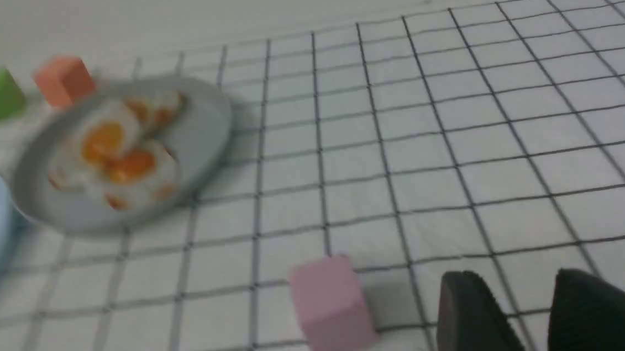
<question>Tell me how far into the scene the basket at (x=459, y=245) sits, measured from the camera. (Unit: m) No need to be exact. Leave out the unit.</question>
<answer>no basket visible</answer>
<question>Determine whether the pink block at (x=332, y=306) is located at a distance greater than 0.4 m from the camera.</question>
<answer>no</answer>
